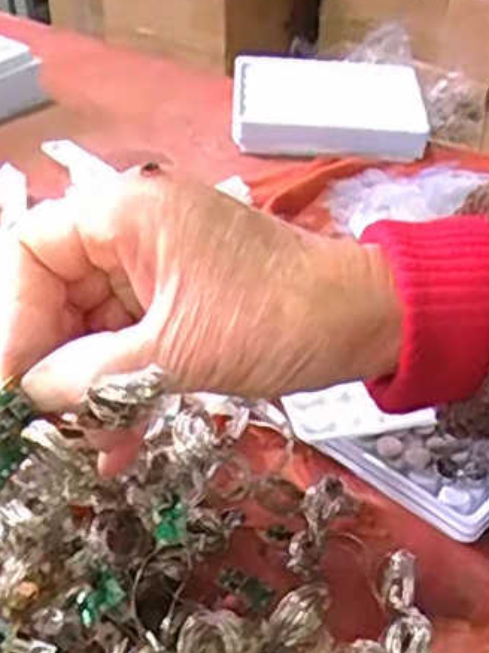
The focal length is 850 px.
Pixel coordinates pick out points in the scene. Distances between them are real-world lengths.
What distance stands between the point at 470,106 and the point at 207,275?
58.20 inches

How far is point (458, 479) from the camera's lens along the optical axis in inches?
13.38

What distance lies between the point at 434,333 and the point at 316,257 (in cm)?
4.2

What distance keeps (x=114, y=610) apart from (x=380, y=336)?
4.66 inches

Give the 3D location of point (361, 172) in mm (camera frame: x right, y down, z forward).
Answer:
(79, -100, 582)

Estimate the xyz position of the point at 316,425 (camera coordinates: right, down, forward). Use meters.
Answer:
(0.031, 0.042, 0.351)

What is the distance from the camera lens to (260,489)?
0.323 meters

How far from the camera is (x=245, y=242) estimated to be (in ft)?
0.821

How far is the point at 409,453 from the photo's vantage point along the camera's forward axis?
347 mm

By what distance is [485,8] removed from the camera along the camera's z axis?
154.0 centimetres

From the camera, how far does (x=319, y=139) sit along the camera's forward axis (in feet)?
1.935

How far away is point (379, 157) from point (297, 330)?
1.229 ft

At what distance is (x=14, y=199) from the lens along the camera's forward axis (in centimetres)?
52.2

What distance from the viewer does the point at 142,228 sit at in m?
0.250

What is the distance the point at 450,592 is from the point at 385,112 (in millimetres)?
385

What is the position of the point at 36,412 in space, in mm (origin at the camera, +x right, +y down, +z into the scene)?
(-63, 27, 261)

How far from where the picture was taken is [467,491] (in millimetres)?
338
